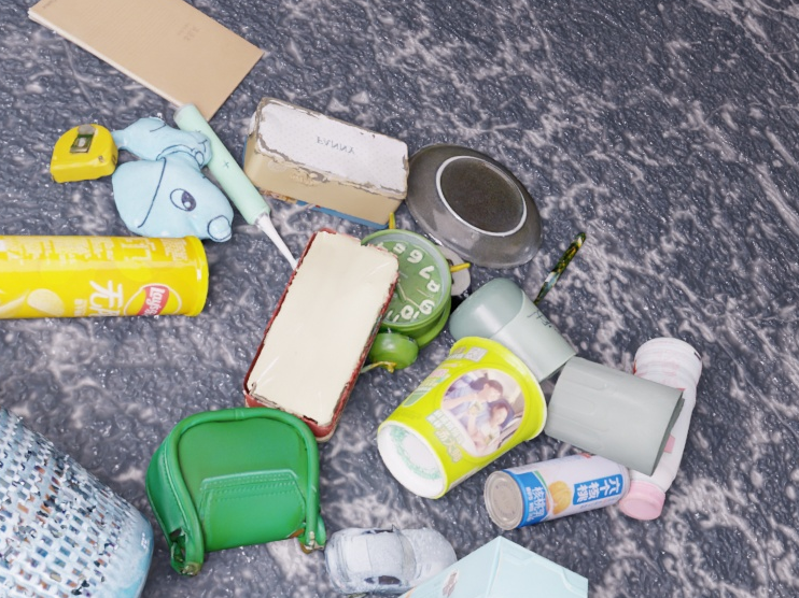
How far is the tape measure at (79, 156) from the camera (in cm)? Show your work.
Endpoints: (52, 153), (118, 153)
Physical span ~ 6.0 cm
Span in the image = 118 - 52 = 66 px
Focal length ~ 990 px
Distance from the camera = focal length * physical span / span in the image = 990 * 6.0 / 66 = 90.0 cm
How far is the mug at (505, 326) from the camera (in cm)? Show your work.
Endpoints: (471, 294), (546, 379)
Physical span ~ 11.3 cm
Span in the image = sqrt((546 - 471)**2 + (379 - 294)**2) = 113 px
Distance from the camera = focal length * physical span / span in the image = 990 * 11.3 / 113 = 99.0 cm
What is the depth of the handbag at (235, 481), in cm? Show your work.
Endpoints: (146, 490), (319, 490)
Physical span ~ 13.6 cm
Span in the image = 319 - 146 = 173 px
Distance from the camera = focal length * physical span / span in the image = 990 * 13.6 / 173 = 77.8 cm
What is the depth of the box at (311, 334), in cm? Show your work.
Endpoints: (358, 238), (285, 412)
Physical span ~ 16.1 cm
Span in the image = sqrt((358 - 285)**2 + (412 - 238)**2) = 189 px
Distance from the camera = focal length * physical span / span in the image = 990 * 16.1 / 189 = 84.3 cm
